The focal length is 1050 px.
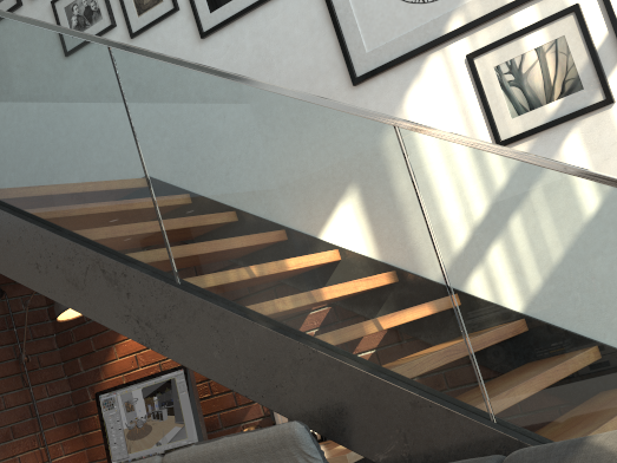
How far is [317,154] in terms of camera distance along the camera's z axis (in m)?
3.40

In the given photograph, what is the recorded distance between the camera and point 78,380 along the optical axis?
5.87 m

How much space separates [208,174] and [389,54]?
1.23 meters

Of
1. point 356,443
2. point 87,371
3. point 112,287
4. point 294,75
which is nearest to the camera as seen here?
point 356,443

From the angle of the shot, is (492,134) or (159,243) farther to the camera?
(492,134)

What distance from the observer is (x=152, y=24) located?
5278 mm

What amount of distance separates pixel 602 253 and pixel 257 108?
1248mm

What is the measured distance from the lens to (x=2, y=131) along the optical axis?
4.29 metres

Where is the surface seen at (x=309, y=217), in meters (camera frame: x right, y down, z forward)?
(0.00, -0.05, 3.44)

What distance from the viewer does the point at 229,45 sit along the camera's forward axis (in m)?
5.03

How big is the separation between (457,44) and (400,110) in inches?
14.9

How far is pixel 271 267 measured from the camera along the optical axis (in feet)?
11.6

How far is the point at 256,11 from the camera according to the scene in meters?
4.92

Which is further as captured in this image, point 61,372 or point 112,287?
point 61,372

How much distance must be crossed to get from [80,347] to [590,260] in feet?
11.8

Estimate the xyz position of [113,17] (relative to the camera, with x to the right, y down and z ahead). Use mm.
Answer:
(-1027, -1130, 5446)

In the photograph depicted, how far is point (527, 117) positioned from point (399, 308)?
1287mm

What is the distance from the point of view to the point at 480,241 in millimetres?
3098

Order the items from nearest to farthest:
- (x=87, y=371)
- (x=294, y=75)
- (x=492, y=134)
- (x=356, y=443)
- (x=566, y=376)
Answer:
(x=566, y=376) → (x=356, y=443) → (x=492, y=134) → (x=294, y=75) → (x=87, y=371)

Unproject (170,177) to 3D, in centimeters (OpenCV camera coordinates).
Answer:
(-50, -20, 377)

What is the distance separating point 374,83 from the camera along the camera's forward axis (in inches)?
181

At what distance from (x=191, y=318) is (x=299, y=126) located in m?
0.81

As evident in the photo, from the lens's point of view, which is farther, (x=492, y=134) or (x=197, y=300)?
(x=492, y=134)
